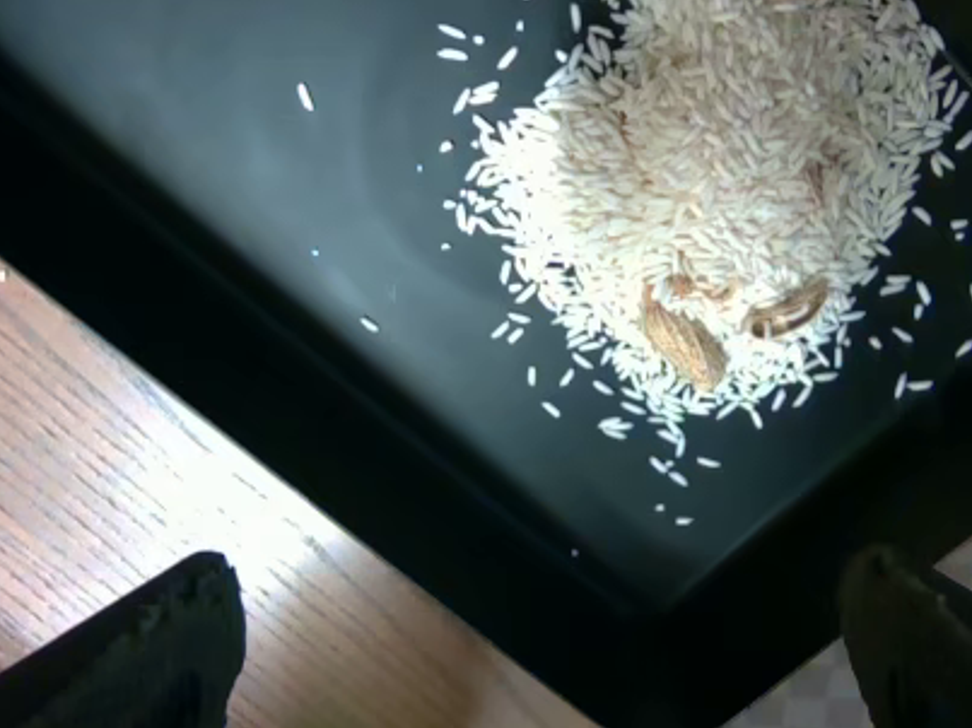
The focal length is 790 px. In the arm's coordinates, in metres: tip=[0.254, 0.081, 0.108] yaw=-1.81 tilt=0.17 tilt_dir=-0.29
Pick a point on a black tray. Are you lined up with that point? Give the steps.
Black tray: at (662, 625)
Where the gripper would land: (530, 318)
Offset right in the image ≈ 0.040 m
Offset up in the image ≈ -0.094 m
Image right, in the arm's axes = (cos(yaw), sin(yaw)) = (cos(-1.81), sin(-1.81)) = (-0.237, -0.972)
Image up, in the arm's axes = (-sin(yaw), cos(yaw)) = (0.972, -0.237)
Move = offset right · image right + offset up · image up = 0.040 · (-0.237, -0.972) + (-0.094) · (0.972, -0.237) = (-0.101, -0.017) m
Goal = tip + move = (0.254, 0.081) + (-0.101, -0.017) = (0.153, 0.064) m
Distance to move = √((-0.101)² + (-0.017)²) = 0.102 m
Lined up (within 0.02 m)? 0.102 ≥ 0.02, so no
